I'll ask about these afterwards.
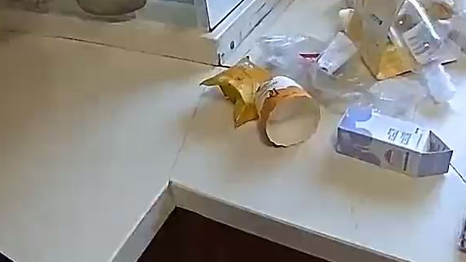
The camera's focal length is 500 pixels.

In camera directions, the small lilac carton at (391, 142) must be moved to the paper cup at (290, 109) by 4 inches to the left, 1 inch up and 1 inch forward.
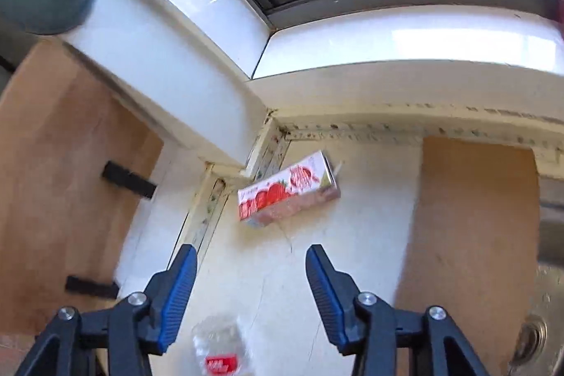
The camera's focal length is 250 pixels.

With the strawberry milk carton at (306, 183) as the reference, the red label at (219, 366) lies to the left in the picture.
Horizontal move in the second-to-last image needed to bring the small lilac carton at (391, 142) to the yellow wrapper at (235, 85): left.
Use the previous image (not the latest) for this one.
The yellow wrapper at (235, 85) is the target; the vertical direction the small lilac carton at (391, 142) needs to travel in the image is up.
